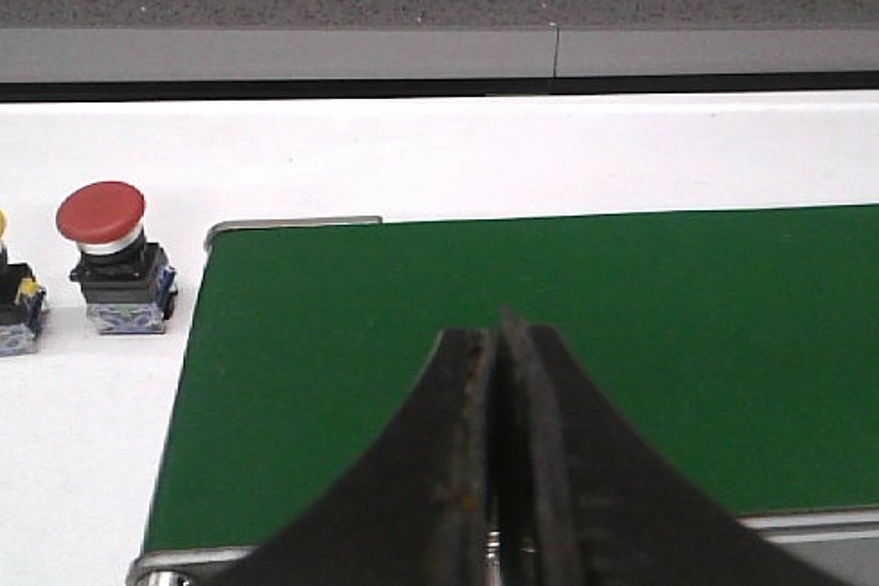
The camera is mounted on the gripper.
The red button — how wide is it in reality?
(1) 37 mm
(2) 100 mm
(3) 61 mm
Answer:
1
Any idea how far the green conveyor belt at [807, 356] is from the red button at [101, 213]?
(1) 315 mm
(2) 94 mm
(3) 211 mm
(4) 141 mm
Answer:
1
